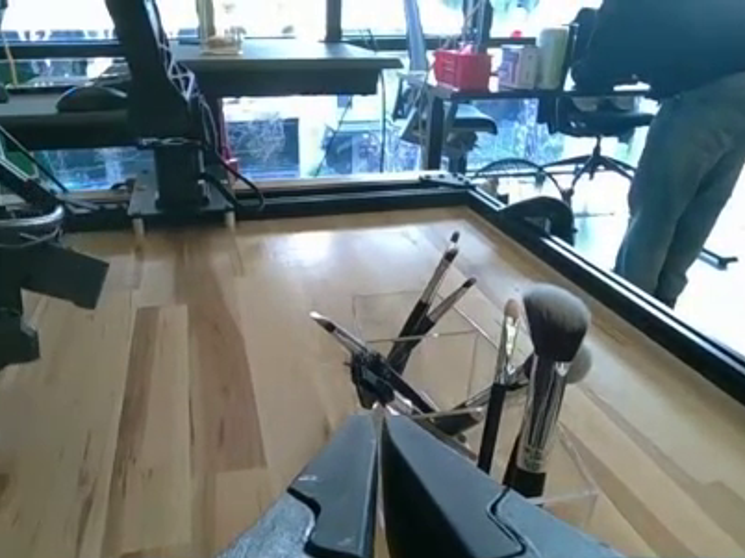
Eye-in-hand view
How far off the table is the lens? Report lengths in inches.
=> 9.5 inches.
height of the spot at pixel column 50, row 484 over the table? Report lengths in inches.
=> 0.0 inches.
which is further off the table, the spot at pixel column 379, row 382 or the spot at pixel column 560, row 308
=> The spot at pixel column 560, row 308.
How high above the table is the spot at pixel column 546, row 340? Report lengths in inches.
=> 5.1 inches.
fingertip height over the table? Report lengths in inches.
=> 6.8 inches.
